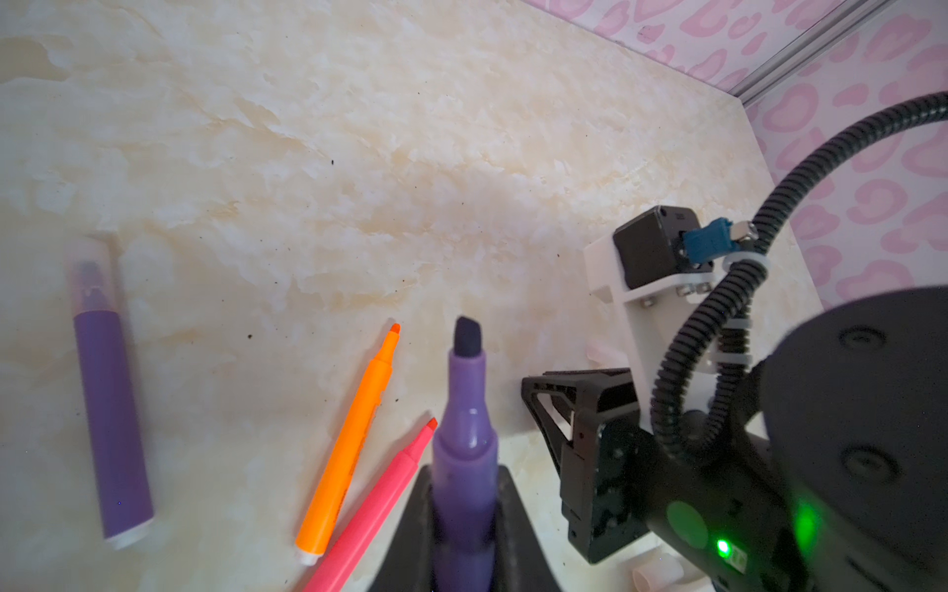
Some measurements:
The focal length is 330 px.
From the viewpoint of someone standing in front of the camera but facing toward the lens, on which side, left or right, does the pink-red pen at 337,566 sit relative to the purple plastic marker pen at 126,510?
Answer: Left
Which side of centre, left or right, is the only one the orange pen at 317,527 is absent from?
Answer: Right
One person says the orange pen at 317,527 is left of the pen cap at 90,282 in the camera view; another says right. Which word did the mistaken person use: left or right?
Answer: Left
Seen from in front of a backlit sign showing this photo, does the pink-red pen at 337,566 appear to the left or right of the pen cap at 90,282?
Answer: Right
